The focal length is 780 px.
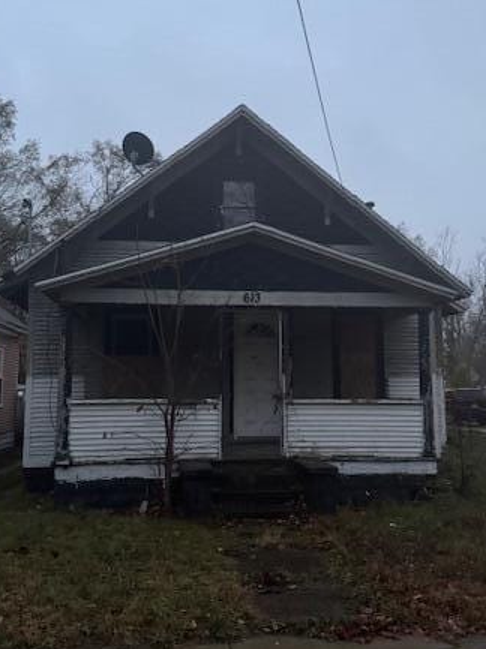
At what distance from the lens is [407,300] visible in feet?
37.9

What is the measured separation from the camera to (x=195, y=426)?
36.4 feet

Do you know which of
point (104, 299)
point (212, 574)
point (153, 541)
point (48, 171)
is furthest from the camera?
point (48, 171)

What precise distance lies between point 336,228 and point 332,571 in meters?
7.61

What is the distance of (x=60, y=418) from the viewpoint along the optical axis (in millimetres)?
11016

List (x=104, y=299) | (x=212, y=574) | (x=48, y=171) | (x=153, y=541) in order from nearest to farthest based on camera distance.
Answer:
(x=212, y=574), (x=153, y=541), (x=104, y=299), (x=48, y=171)

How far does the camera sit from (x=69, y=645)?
17.8 feet

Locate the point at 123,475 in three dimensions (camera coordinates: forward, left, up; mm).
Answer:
(10864, 1657, -2104)

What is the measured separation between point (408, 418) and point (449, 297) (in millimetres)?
1899

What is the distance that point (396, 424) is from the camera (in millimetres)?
11422

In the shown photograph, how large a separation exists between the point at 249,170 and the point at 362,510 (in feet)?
20.9

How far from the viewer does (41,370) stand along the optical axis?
12.9m

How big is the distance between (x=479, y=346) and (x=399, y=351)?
48229 millimetres

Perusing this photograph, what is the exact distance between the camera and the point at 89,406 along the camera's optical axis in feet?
35.8

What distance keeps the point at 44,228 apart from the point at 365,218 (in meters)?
29.8

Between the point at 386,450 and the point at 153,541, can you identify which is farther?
the point at 386,450

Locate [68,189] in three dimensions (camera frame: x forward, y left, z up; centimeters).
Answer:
(4037, 909, 703)

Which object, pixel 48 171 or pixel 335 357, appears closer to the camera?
pixel 335 357

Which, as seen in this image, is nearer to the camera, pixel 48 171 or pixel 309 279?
pixel 309 279

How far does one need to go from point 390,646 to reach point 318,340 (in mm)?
8436

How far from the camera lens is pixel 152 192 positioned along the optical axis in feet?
43.5

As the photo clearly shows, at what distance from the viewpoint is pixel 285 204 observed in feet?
45.1

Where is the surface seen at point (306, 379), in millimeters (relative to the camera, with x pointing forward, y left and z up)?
(13589, -1113, -966)
